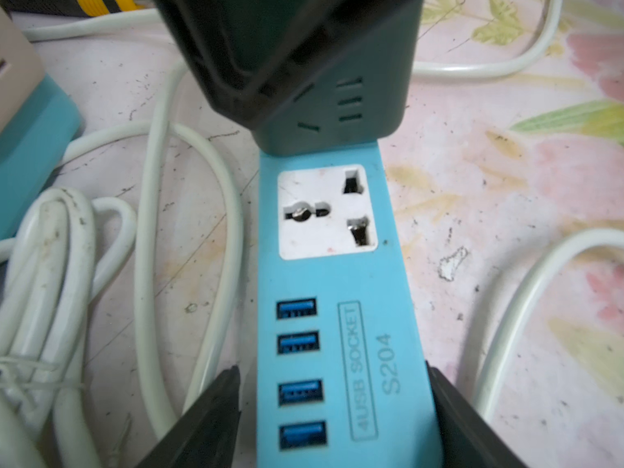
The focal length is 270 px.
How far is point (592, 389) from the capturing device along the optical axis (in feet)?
0.32

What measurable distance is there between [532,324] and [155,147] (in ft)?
0.62

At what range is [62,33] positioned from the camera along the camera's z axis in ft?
0.65

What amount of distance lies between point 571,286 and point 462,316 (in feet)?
0.16

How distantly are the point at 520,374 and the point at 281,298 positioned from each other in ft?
0.31

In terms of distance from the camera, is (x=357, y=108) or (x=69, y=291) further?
(x=69, y=291)

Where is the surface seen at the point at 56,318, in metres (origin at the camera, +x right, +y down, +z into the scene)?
(-0.086, 0.027, 0.100)

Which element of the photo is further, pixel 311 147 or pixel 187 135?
pixel 187 135

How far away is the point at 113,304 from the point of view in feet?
0.41

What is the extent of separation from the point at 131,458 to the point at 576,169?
227 millimetres

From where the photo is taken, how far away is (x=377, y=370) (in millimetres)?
79

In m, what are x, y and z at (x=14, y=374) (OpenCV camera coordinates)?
(-0.088, 0.039, 0.089)

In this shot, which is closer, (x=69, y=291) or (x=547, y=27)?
(x=69, y=291)

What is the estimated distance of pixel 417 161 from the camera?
14.1 cm

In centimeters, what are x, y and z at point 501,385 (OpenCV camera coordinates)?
(6.8, 5.1, 9.5)

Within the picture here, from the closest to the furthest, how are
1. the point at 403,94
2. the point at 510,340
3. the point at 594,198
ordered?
1. the point at 403,94
2. the point at 510,340
3. the point at 594,198

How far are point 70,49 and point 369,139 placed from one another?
0.23 metres

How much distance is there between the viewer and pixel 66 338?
0.10 m

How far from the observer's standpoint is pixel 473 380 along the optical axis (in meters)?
0.10

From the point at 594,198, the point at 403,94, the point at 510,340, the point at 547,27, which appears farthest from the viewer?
the point at 547,27

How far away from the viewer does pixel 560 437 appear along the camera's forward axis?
0.09 metres

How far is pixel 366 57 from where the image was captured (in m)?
0.06

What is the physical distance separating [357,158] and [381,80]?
0.100 ft
